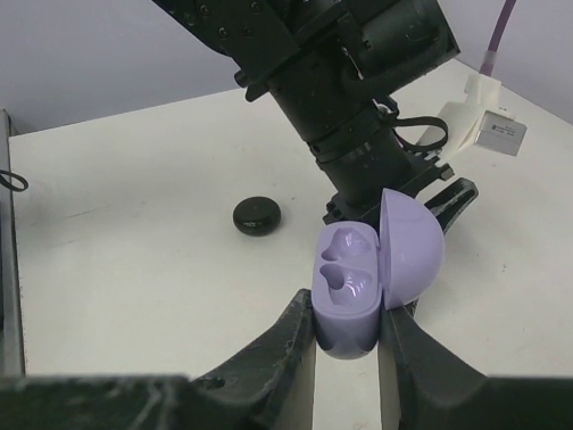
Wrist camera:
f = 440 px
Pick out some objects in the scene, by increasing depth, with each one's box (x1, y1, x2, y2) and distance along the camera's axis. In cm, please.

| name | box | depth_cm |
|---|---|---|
| white plastic adapter | [418, 72, 526, 166] | 30.8 |
| black round puck | [233, 197, 281, 237] | 44.6 |

